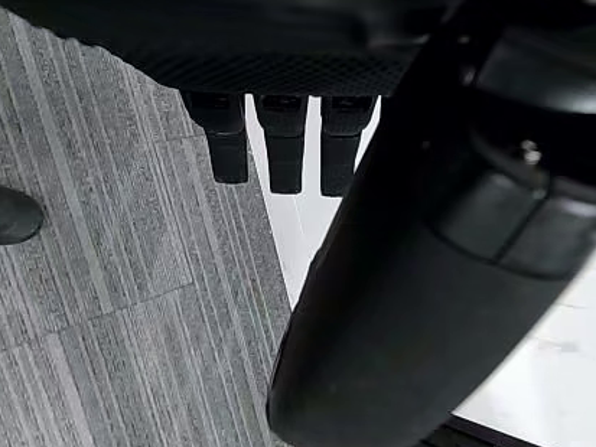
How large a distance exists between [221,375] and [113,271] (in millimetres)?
225

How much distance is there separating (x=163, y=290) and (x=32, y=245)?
17.0 centimetres

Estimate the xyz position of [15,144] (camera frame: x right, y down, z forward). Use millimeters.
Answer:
(-338, -95, 533)

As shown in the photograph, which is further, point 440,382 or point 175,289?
point 175,289

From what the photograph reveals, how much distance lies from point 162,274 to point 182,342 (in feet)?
0.341

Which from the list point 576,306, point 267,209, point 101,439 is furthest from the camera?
point 267,209

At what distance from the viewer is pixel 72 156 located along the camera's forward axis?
1.856 ft

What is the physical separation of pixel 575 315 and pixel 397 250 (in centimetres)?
38.4

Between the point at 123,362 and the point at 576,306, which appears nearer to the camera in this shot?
the point at 576,306

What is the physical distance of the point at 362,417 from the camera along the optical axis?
5.9 cm

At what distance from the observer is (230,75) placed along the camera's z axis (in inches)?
3.11

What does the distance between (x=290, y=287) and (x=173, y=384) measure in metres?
0.229

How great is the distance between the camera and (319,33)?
0.174 feet

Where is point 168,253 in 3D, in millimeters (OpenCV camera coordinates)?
(-185, 42, 628)

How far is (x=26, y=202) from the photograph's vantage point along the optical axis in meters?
0.530

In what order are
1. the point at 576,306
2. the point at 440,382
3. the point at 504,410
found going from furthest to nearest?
the point at 504,410 > the point at 576,306 > the point at 440,382

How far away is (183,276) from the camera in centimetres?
63.9

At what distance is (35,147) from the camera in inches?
21.39

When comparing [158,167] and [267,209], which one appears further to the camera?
[267,209]

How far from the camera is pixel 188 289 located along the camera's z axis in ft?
2.103

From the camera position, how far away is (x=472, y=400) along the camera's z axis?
46.2cm

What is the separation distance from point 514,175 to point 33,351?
2.045ft

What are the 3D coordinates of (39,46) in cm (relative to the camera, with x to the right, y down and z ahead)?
(-31.9, -21.9, 54.8)
